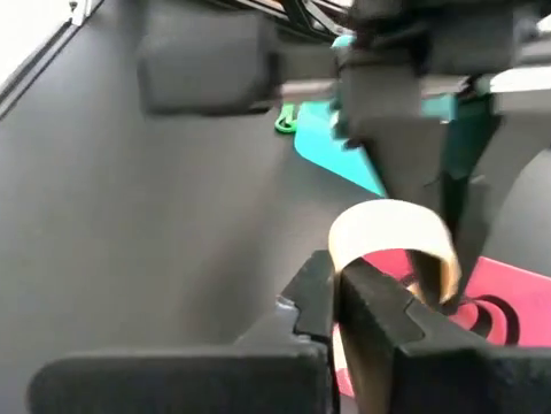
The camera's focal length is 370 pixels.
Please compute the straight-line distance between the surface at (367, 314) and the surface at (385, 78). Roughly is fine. 3 inches.
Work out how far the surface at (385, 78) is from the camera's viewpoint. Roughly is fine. 4 inches.
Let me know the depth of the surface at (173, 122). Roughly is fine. 15 inches.
